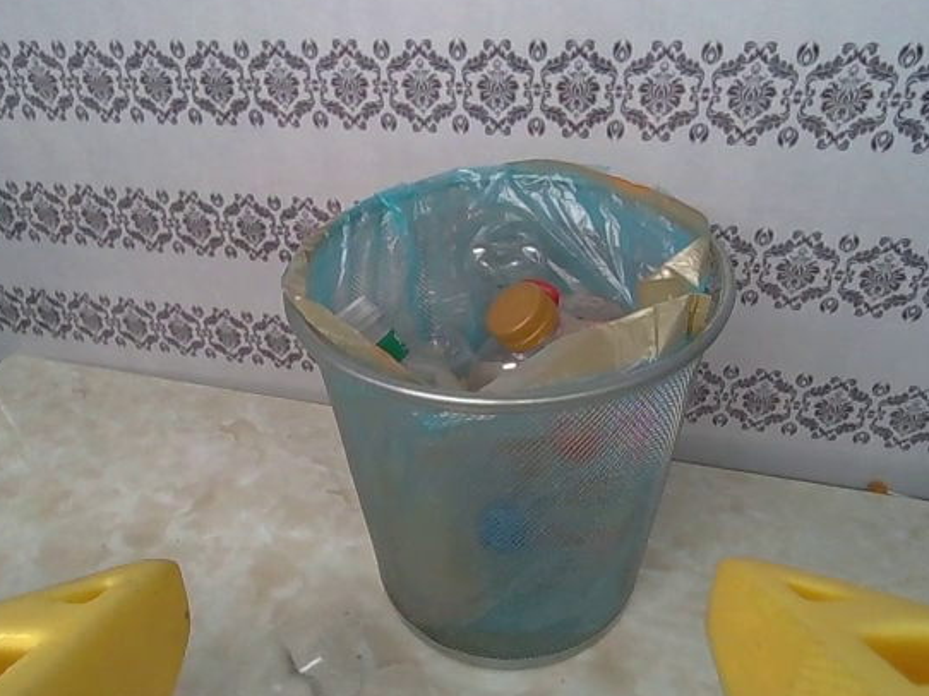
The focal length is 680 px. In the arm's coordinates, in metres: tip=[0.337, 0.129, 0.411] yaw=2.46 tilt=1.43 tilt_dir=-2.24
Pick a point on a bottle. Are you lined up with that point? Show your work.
Bottle: at (523, 314)
Going straight down, the gripper lands: below the picture
Offset right in the picture ≈ 0.037 m
Offset up in the picture ≈ 0.268 m
Picture right, in the arm's axes = (cos(yaw), sin(yaw)) = (cos(2.46), sin(2.46)) = (-0.777, 0.630)
Picture up, in the arm's axes = (-sin(yaw), cos(yaw)) = (-0.630, -0.777)
Move = offset right × picture right + offset up × picture up = 0.037 × (-0.777, 0.630) + 0.268 × (-0.630, -0.777) = (-0.198, -0.185) m
Goal = tip + move = (0.337, 0.129) + (-0.198, -0.185) = (0.139, -0.056) m
Distance to move = √((-0.198)² + (-0.185)²) = 0.271 m
Lined up (within 0.02 m)? 0.271 ≥ 0.02, so no
